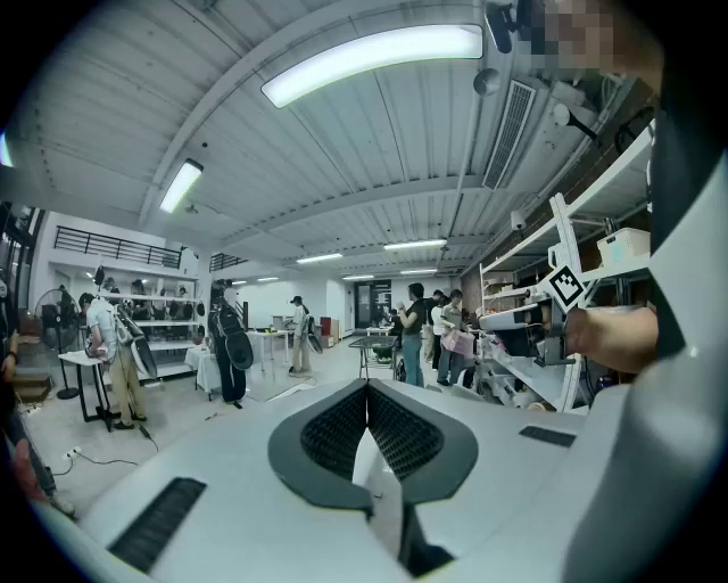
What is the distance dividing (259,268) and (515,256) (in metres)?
6.095

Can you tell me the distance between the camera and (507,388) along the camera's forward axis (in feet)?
4.467

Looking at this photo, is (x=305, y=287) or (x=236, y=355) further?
(x=305, y=287)

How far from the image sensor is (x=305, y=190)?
7.045 ft

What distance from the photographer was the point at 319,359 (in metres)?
4.167

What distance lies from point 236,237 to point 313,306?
2.807 metres

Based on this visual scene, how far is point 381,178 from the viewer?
1965mm

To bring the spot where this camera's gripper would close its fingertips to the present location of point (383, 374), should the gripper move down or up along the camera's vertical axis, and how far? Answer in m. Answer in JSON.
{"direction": "down", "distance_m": 1.498}

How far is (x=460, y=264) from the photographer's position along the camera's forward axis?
185.61 inches

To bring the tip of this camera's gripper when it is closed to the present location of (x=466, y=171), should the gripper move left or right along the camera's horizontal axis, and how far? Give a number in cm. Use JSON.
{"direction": "right", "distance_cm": 127.3}

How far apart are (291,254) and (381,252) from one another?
2.620 m

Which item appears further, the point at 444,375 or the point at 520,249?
the point at 444,375

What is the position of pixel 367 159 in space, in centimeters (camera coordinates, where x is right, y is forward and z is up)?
(4.6, 165.3, 152.4)

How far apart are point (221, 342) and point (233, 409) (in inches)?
34.58

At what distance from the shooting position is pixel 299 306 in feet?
10.975

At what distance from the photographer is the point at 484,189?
1.695 m

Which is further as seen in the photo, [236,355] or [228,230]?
[228,230]

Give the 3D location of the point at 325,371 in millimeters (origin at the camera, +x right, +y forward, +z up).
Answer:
(-778, 3297, -1587)

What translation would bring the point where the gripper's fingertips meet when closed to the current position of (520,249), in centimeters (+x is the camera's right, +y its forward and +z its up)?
(160.6, 127.0, 51.3)

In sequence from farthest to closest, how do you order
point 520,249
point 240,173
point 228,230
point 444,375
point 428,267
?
point 428,267 → point 228,230 → point 444,375 → point 240,173 → point 520,249

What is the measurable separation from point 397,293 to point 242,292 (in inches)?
217.10

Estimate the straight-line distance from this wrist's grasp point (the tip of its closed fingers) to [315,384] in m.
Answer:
3.115

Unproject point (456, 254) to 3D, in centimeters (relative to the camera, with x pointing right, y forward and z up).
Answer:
(272.3, 461.5, 117.3)

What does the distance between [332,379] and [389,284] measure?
326.3cm

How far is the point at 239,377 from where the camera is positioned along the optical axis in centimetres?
184.2

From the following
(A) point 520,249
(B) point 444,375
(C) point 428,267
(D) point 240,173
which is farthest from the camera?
(C) point 428,267

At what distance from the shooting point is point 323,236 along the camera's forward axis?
12.126 ft
